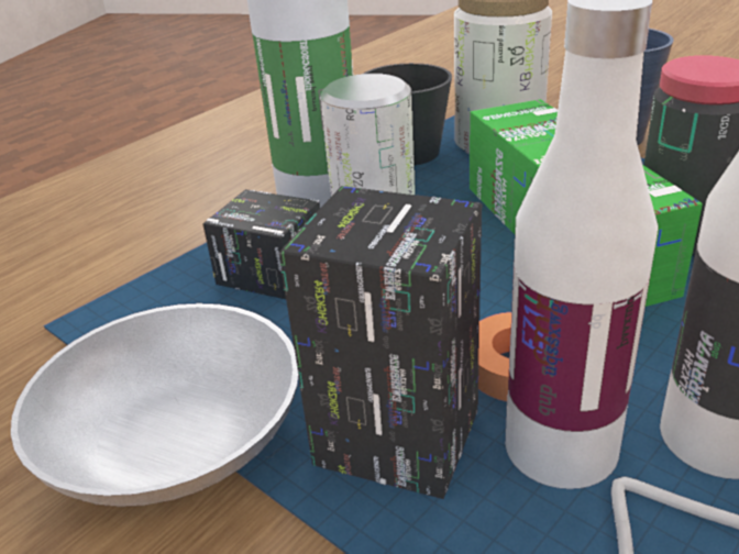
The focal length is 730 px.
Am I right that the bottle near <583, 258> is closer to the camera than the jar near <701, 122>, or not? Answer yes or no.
yes
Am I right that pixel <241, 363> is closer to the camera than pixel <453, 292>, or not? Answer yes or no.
no
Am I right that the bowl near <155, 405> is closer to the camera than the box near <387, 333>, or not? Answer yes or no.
no
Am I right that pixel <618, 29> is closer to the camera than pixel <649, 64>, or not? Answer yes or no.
yes
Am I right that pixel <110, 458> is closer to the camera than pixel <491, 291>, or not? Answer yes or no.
yes
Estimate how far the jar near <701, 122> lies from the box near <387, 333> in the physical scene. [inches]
Approximately 11.5 inches.
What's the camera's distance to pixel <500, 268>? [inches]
The camera is 21.3 inches from pixel <500, 268>.
